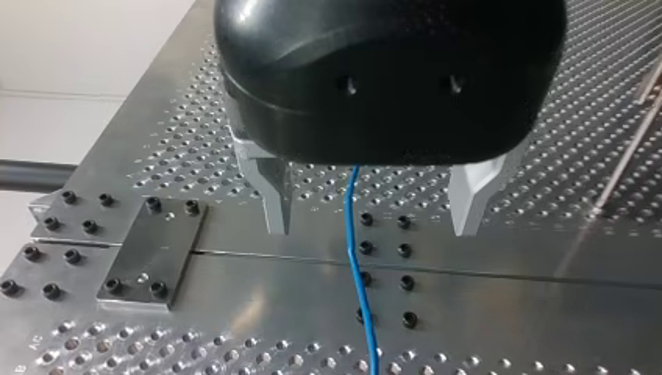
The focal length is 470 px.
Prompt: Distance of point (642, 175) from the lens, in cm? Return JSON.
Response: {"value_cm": 44.0}

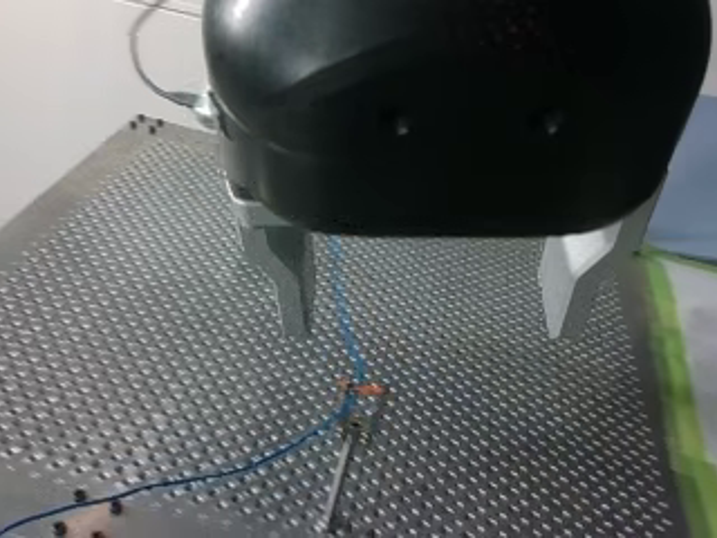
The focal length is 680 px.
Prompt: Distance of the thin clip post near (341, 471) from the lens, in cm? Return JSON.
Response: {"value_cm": 52.7}

